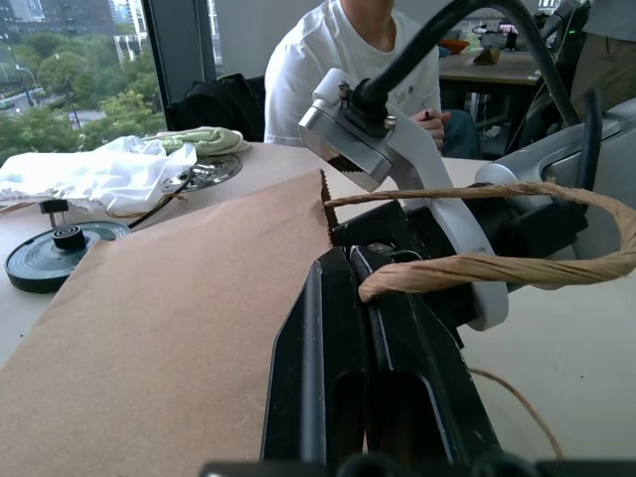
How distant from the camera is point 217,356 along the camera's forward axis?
0.479ft

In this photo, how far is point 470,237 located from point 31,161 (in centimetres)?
57.3

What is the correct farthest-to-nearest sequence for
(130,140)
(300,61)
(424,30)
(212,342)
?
(300,61), (130,140), (212,342), (424,30)

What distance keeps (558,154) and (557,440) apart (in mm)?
168

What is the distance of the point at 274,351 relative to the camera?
6.5 cm

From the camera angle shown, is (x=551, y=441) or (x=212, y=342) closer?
(x=212, y=342)

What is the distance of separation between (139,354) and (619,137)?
0.222 metres

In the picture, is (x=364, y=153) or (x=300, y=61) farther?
(x=300, y=61)

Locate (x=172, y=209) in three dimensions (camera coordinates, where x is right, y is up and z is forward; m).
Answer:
(-0.177, 0.043, 0.486)

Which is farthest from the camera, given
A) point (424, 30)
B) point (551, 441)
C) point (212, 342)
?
point (551, 441)

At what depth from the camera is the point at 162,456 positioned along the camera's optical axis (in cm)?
12.6

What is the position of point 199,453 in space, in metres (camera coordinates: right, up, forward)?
(-0.036, -0.065, 0.120)

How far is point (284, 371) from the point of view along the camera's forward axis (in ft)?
0.200

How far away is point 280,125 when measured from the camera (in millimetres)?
820

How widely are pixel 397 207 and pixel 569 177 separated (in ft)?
0.251

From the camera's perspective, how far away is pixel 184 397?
0.140 metres

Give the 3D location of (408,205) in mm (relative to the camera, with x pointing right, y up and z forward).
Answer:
(38, 16, 160)

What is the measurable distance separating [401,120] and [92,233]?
36.9 cm

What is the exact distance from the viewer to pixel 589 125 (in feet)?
0.526

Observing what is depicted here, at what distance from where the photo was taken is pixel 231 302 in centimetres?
16.3

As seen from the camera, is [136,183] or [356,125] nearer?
[356,125]

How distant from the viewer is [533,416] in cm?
23.9

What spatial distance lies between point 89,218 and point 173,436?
39.3 centimetres
